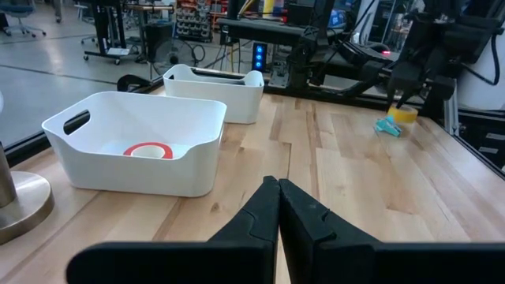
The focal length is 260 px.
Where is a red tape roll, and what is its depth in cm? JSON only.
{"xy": [167, 151], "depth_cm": 36.0}
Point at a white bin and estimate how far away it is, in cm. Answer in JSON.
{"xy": [134, 118], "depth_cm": 38.3}
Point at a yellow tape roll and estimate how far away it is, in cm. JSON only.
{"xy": [404, 114], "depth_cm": 58.8}
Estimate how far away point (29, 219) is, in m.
0.24
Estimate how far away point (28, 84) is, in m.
2.45
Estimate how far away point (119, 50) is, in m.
3.32
